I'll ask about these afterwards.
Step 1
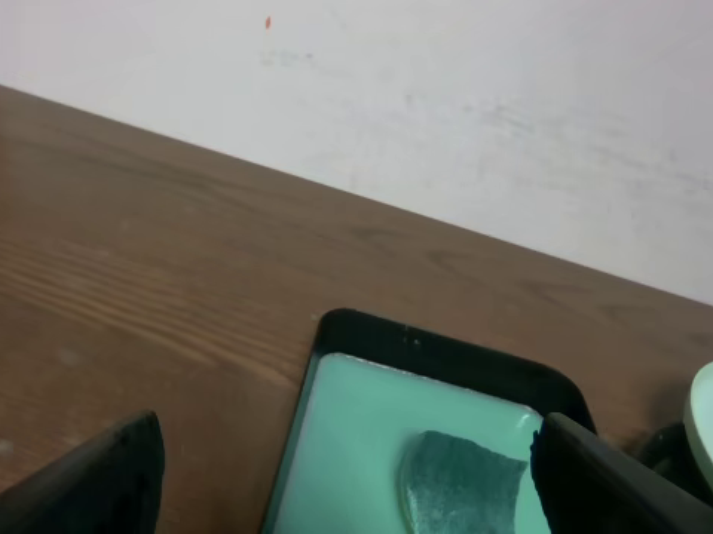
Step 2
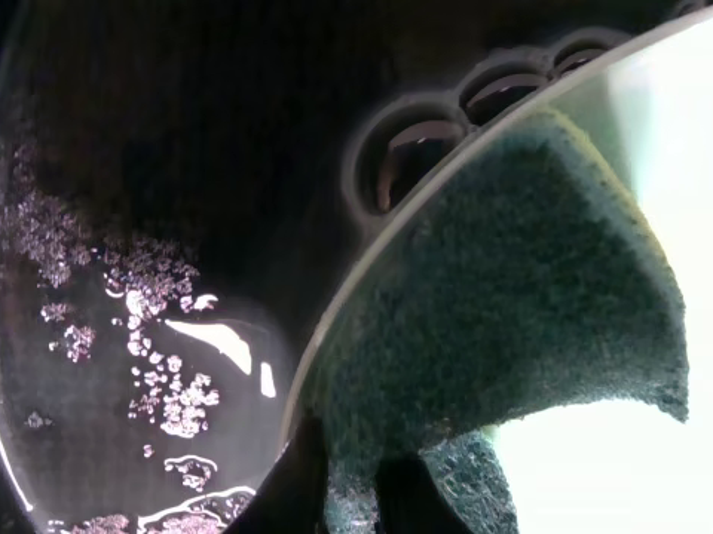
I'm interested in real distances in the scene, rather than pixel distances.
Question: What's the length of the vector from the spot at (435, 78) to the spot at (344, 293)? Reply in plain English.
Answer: Measured point to point, the spot at (435, 78) and the spot at (344, 293) are 4.4 centimetres apart.

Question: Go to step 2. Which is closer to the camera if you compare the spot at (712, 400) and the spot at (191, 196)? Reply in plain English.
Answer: Of the spot at (712, 400) and the spot at (191, 196), nearest the camera position is the spot at (191, 196).

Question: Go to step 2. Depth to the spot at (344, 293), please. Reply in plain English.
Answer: The depth at the spot at (344, 293) is 9.9 centimetres.

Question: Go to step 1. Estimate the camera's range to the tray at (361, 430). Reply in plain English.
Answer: The tray at (361, 430) sits 29.8 centimetres from the camera.

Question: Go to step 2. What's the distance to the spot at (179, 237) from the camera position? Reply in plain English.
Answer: The photo places the spot at (179, 237) at a depth of 8.8 centimetres.

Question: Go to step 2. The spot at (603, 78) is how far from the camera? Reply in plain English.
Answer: From the lens, the spot at (603, 78) is about 9.6 centimetres away.

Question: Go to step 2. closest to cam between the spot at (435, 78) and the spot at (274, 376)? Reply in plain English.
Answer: In the comparison between the spot at (435, 78) and the spot at (274, 376), the closer to the camera is the spot at (435, 78).

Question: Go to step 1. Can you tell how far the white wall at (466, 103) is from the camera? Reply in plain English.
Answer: The camera is separated from the white wall at (466, 103) by 54.8 centimetres.

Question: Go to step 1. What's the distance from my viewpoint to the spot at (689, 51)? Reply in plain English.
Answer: The estimated depth of the spot at (689, 51) from the camera is 49.3 centimetres.

